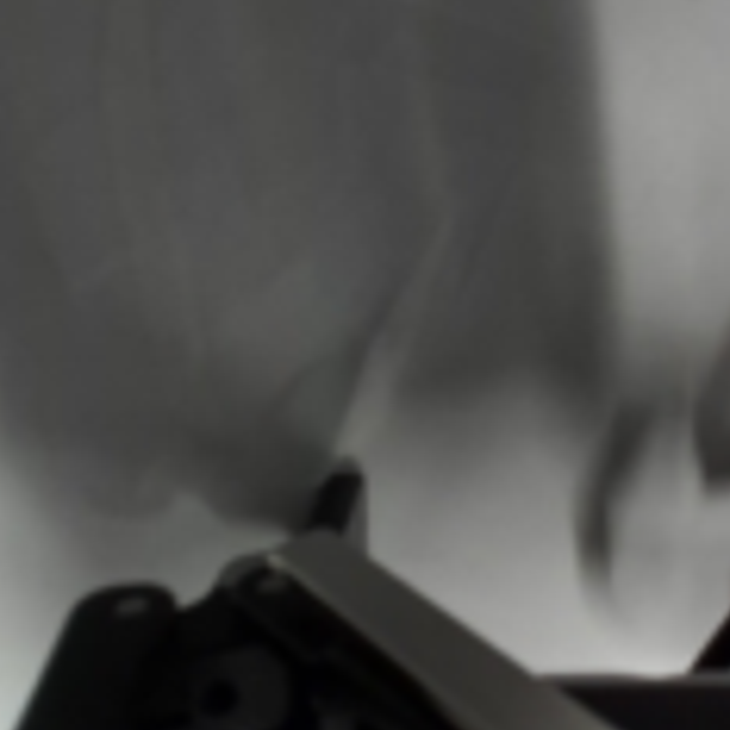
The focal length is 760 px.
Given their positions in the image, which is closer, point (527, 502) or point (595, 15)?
point (595, 15)

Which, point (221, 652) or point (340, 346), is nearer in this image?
point (221, 652)

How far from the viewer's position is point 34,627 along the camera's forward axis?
14.5cm

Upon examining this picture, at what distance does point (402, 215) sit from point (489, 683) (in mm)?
84

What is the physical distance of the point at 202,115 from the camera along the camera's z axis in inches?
4.86

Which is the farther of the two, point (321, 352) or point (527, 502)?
point (527, 502)

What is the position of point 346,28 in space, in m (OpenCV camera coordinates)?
(-0.003, -0.054, 0.123)

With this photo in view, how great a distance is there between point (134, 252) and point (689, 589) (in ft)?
0.49

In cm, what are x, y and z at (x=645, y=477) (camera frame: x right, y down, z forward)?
(6.3, 2.5, 16.6)

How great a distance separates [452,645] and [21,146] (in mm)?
95

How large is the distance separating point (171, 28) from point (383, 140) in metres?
0.04

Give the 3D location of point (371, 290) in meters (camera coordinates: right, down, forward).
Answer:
(0.001, -0.014, 0.139)

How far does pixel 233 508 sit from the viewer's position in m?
0.14

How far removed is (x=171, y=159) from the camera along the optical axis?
125 mm

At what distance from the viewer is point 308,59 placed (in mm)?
124

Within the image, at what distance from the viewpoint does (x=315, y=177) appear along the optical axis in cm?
13.0

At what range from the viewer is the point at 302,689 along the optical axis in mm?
98

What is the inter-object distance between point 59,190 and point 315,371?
0.05 m

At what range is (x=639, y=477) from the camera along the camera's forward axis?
0.545ft

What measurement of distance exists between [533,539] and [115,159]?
0.374 feet

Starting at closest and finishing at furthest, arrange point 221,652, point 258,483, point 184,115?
point 221,652, point 184,115, point 258,483

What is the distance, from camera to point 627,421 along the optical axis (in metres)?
0.16

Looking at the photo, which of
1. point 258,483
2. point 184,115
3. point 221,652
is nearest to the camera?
point 221,652
